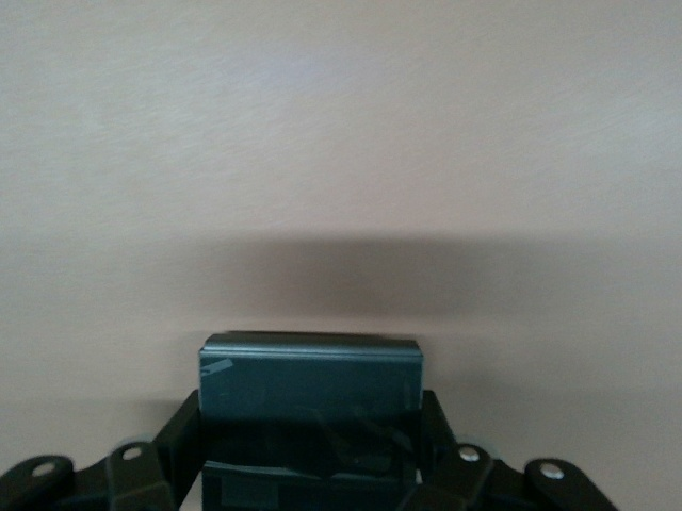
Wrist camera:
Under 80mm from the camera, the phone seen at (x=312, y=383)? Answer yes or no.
No.
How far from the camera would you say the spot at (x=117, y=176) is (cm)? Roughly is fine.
14cm.
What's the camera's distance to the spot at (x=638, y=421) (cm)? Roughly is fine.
17cm.
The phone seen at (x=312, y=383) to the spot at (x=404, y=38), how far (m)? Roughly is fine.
0.12m.
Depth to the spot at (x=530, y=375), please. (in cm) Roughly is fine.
16cm.
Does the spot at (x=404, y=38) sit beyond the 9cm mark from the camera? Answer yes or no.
Yes.
